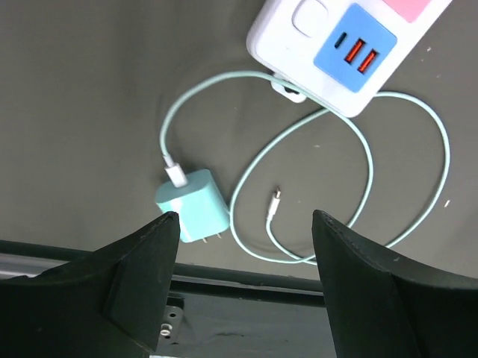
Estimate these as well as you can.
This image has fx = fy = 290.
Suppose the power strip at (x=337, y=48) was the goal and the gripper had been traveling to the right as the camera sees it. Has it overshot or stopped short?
Stopped short.
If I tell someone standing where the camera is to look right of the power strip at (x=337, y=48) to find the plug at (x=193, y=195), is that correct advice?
No.
